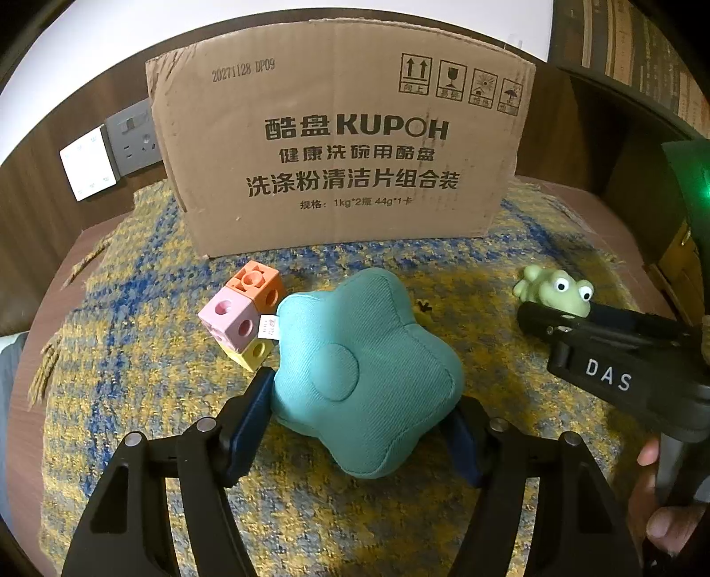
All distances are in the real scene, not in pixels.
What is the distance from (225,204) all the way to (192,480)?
0.495 feet

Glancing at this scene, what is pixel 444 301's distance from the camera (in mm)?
161

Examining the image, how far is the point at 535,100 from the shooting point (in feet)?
0.812

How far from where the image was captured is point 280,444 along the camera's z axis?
0.108 meters

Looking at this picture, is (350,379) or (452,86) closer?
(350,379)

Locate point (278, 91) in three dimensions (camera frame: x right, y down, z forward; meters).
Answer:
(-0.037, -0.104, 0.104)

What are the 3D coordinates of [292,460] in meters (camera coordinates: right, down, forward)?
(-0.026, 0.070, 0.103)

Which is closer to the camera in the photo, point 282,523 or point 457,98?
point 282,523

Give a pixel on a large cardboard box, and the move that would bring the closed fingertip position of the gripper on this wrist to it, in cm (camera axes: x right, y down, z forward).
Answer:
[341,146], offset (-0.6, -12.0, 0.4)

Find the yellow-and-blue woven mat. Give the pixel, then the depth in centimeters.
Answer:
(134, 355), 12.8 centimeters

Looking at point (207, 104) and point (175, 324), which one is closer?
point (207, 104)

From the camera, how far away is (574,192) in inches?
14.14

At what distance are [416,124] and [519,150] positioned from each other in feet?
1.054

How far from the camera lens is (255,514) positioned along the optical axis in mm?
85

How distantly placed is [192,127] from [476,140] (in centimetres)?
16.6

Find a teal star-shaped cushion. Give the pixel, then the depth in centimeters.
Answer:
[355, 369], 8.6 centimeters

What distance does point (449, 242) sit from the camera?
198 millimetres

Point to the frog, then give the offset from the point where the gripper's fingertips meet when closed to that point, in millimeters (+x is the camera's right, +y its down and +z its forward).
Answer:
(555,287), offset (116, -42, -7)

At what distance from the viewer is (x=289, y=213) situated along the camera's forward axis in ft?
0.538

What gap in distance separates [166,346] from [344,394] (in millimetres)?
119

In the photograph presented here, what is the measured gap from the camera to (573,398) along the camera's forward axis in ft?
0.379
